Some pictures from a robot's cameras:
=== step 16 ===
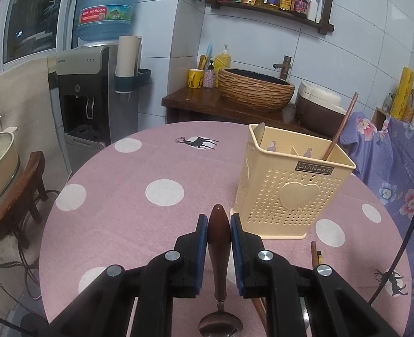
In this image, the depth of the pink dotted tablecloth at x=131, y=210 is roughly 12 inches.
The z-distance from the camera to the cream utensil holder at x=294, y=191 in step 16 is 8 inches.
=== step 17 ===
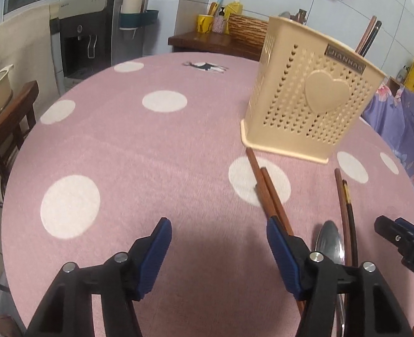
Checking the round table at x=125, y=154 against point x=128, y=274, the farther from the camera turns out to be the round table at x=125, y=154.
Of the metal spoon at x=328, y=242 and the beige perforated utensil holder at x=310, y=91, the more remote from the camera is the beige perforated utensil holder.
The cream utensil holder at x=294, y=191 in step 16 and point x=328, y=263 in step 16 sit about 6 inches from each other.
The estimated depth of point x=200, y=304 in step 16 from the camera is 7 inches.
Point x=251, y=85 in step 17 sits 15 inches from the camera.
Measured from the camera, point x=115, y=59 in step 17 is 25 inches away.
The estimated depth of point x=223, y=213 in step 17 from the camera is 6 inches.
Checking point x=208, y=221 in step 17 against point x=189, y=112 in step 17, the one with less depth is point x=208, y=221 in step 17.
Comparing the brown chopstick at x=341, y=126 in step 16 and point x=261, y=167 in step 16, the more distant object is the brown chopstick at x=341, y=126 in step 16.
